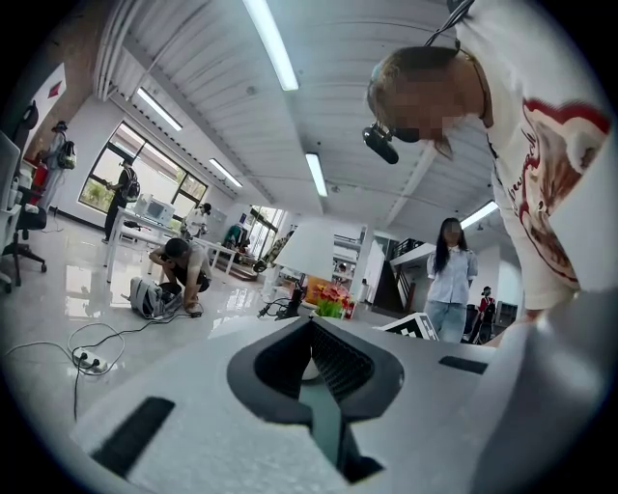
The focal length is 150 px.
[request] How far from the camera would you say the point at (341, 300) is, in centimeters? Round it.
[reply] Looks like 42 cm.
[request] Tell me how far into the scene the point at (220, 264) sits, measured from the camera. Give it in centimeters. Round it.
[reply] 462 cm or so.
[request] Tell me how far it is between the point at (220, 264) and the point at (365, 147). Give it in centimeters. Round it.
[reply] Just about 527 cm.
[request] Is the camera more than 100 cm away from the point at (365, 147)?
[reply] Yes
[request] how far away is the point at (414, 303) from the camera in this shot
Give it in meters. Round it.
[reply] Roughly 4.63 m.
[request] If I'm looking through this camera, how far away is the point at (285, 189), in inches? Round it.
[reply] Estimated at 160 in.
